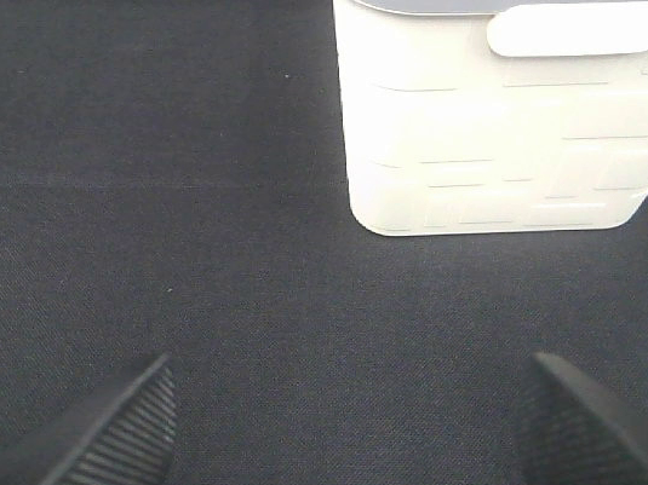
Q1. Between pixel (137, 107) and the white bin seen at (503, 128), which is at greater depth?
A1. pixel (137, 107)

Q2. What distance separates pixel (108, 428) from the camera?
A2. about 9.1 cm

Q3. What is the range offset of pixel (488, 423) behind pixel (127, 437)?
A3. about 24.4 cm

Q4. Distance of pixel (133, 452) from the lens?
A4. about 9.7 cm

